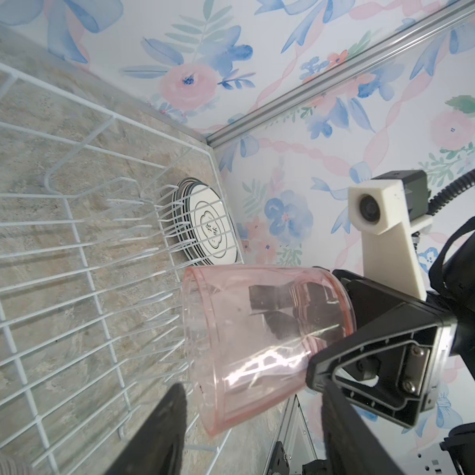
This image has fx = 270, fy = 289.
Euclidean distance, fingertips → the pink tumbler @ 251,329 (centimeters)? 3.6 cm
